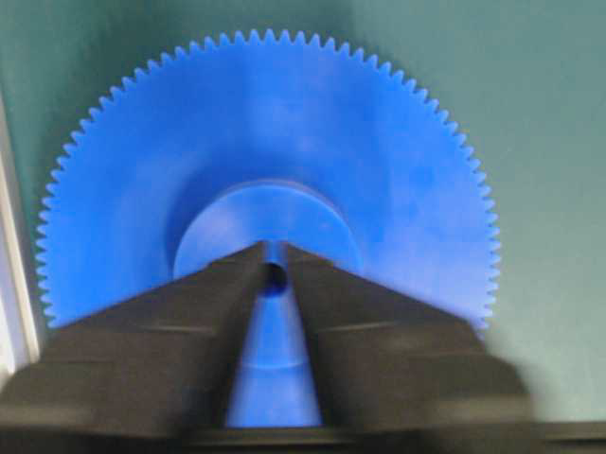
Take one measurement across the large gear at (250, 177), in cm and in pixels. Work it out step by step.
Actual size ≈ 13.8 cm
Edge pixels: (53, 177), (483, 179)
Apparent size = √((483 − 53)² + (179 − 177)²) = 430 px
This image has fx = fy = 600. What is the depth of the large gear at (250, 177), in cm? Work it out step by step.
Distance from the camera = focal length × actual size / apparent size = 600 × 13.8 / 430 = 19.3 cm
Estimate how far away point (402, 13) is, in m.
0.195
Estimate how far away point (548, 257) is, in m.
0.214
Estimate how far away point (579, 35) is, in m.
0.199
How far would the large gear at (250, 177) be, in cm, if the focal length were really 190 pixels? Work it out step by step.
Distance from the camera = focal length × actual size / apparent size = 190 × 13.8 / 430 = 6.1 cm
